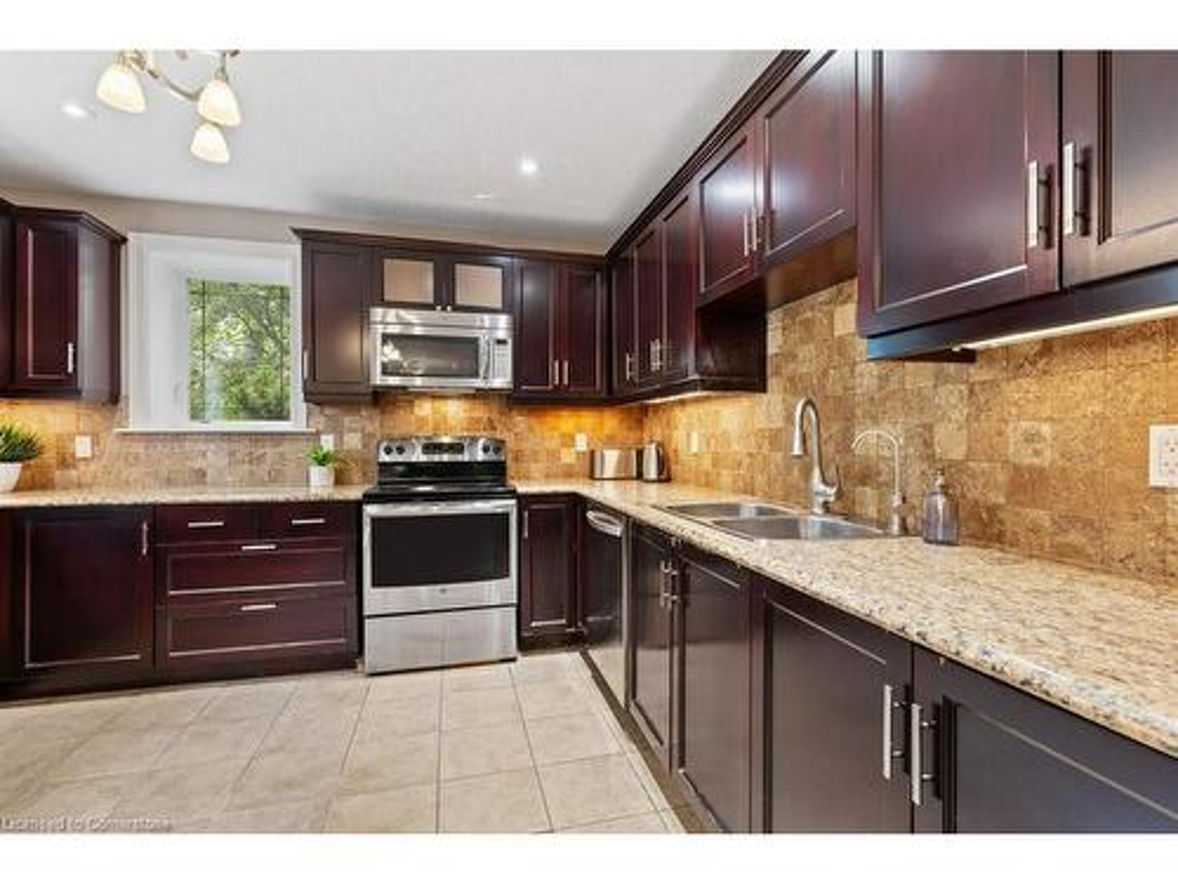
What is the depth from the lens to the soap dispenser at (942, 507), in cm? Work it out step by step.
Edges: (940, 469), (940, 545)
Real size across the line of sight ≈ 18.8 cm
Size in pixels = 545 − 469 = 76 px
Focal length ≈ 530 px
Distance from the camera = focal length × real size / size in pixels = 530 × 18.8 / 76 = 131.1 cm
